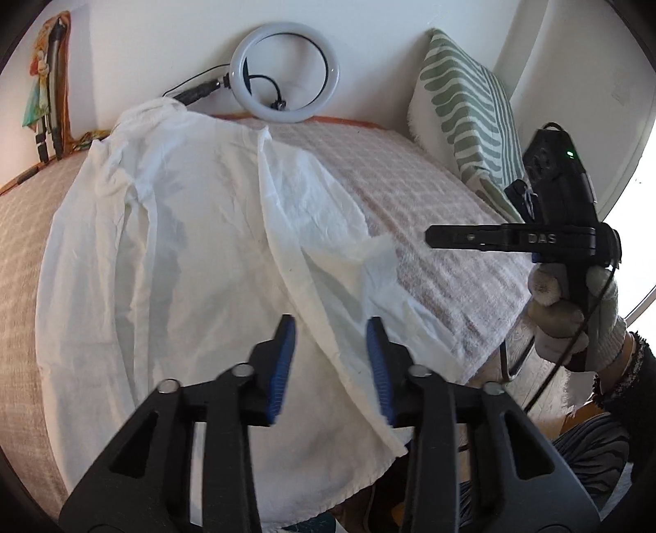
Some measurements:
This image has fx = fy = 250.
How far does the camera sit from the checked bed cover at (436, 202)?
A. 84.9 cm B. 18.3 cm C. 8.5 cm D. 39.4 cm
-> D
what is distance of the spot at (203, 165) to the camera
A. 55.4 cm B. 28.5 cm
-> B
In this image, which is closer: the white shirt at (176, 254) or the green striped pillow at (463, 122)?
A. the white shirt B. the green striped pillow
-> A
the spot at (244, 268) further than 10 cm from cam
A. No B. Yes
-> B
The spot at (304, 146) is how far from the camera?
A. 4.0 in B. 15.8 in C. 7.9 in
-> B
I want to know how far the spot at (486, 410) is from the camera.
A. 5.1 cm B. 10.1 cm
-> A
